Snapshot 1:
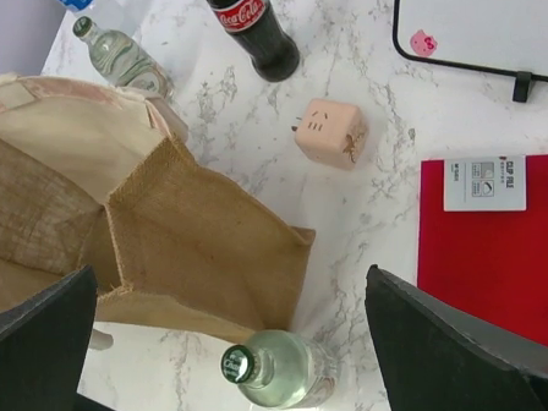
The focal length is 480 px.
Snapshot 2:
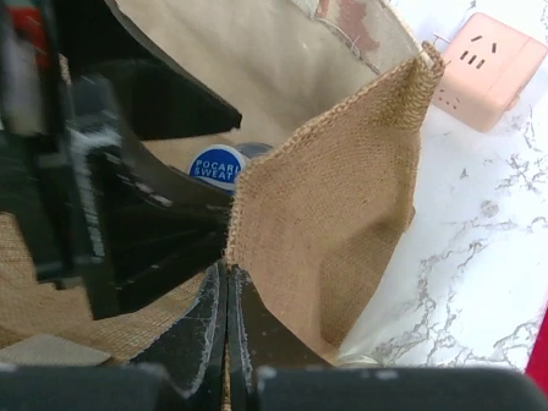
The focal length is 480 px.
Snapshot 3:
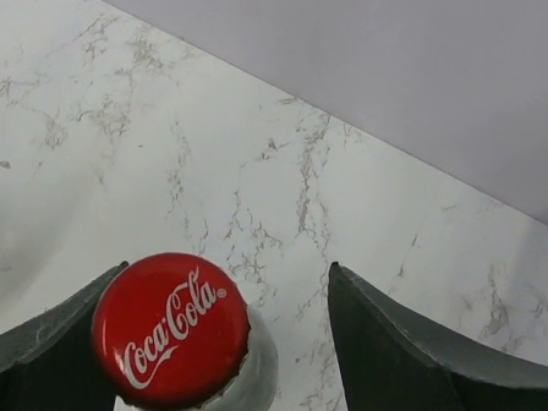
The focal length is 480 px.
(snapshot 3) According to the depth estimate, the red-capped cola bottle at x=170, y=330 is 7.6 centimetres from the camera.
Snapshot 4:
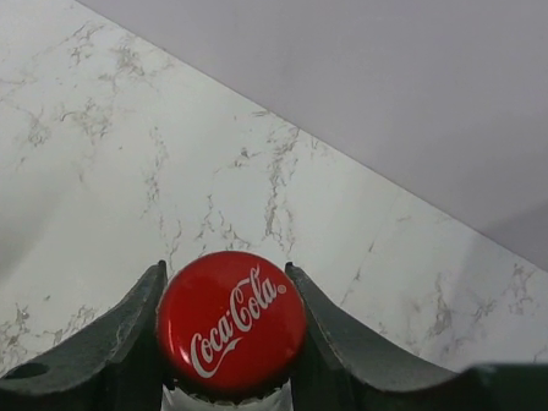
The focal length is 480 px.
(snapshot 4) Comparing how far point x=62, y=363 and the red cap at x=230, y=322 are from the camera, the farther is the red cap at x=230, y=322.
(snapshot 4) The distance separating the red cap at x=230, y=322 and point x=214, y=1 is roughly 31.3 centimetres.
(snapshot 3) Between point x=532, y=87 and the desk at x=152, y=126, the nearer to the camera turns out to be point x=532, y=87.
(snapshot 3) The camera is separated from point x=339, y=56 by 33.6 centimetres.
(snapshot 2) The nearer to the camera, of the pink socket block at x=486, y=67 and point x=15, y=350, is point x=15, y=350.
